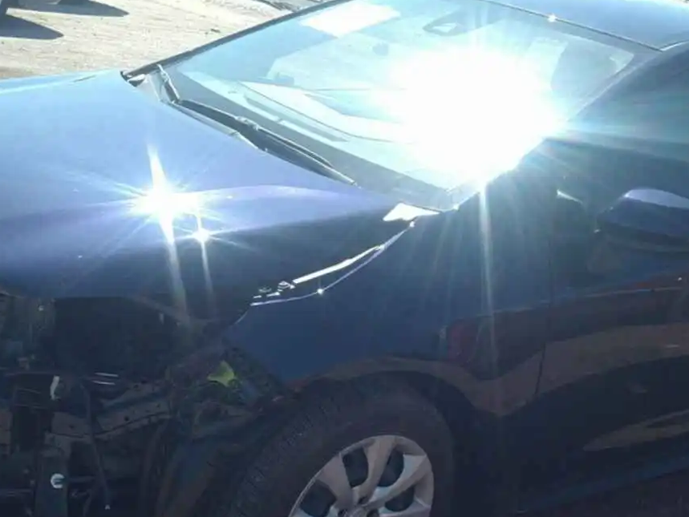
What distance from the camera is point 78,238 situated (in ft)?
10.2

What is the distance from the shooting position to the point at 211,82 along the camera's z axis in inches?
177

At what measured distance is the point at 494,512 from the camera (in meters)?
3.64

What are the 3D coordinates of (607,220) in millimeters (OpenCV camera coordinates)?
(765, -109, 3524)

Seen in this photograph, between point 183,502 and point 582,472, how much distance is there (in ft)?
4.67

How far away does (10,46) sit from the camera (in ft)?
39.1

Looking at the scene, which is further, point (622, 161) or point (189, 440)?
point (622, 161)

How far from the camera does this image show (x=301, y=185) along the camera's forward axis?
3529 mm

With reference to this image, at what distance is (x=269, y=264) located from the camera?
316cm

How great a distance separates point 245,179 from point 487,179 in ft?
2.28

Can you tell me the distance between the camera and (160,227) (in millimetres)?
3204

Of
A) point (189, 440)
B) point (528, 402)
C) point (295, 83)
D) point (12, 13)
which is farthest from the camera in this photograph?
point (12, 13)

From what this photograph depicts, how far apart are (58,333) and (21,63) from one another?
8.44 metres

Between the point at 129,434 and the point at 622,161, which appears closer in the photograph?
the point at 129,434

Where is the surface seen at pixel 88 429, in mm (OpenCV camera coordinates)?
(-620, 416, 2970)

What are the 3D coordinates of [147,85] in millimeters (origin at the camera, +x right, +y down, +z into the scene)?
(-722, -630, 4621)

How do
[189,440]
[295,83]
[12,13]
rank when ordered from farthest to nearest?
[12,13], [295,83], [189,440]

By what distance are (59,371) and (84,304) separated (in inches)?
8.9

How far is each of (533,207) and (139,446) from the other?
4.37 ft

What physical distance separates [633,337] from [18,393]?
1873mm

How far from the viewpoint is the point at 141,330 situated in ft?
10.4

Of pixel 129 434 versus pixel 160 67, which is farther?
pixel 160 67

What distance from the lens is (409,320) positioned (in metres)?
3.24
